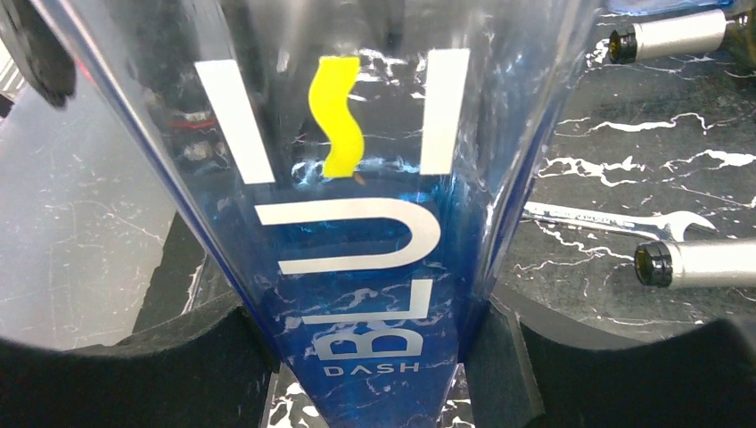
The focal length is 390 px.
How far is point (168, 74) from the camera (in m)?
0.048
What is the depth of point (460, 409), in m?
0.265
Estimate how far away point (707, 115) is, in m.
0.310
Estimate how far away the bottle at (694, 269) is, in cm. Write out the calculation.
Actual size ≈ 2.7 cm
Opposite edges: (694, 241), (695, 287)
Size in pixels = √((695 − 694)² + (287 − 241)²) = 46 px
Distance from the camera = focal length × actual size / size in pixels = 390 × 2.7 / 46 = 22.9 cm
